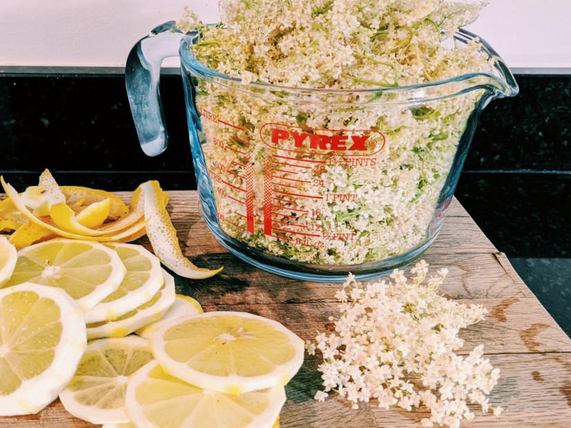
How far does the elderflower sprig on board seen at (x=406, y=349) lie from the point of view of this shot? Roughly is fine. 42 cm.
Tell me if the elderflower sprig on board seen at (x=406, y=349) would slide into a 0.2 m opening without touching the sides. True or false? true
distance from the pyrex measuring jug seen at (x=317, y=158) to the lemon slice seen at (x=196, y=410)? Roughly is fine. I get 14 cm.
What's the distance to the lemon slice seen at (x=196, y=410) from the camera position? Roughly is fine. Looks like 38 cm.
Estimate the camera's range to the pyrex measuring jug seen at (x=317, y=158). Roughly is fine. The depth is 43 cm.
